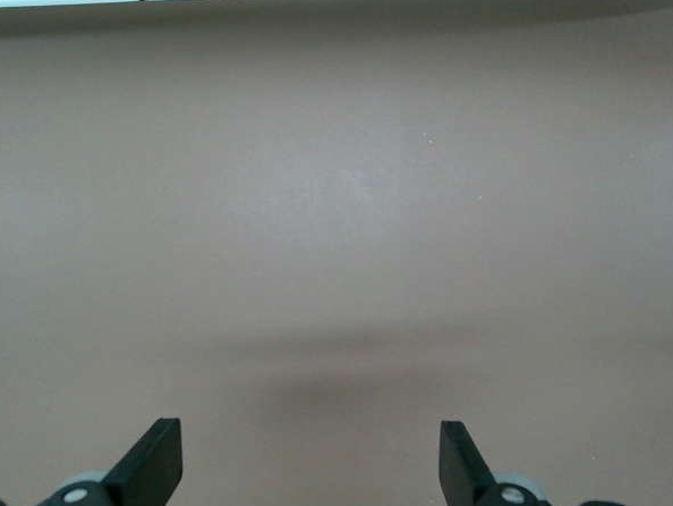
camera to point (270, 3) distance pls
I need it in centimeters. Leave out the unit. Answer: 59.2
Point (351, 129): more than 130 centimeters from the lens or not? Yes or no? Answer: No.
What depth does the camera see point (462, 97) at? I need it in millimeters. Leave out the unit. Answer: 560
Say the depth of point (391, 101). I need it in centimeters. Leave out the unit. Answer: 56.1
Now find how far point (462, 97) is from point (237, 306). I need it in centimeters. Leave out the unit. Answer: 39.2
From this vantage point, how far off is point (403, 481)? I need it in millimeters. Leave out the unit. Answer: 565
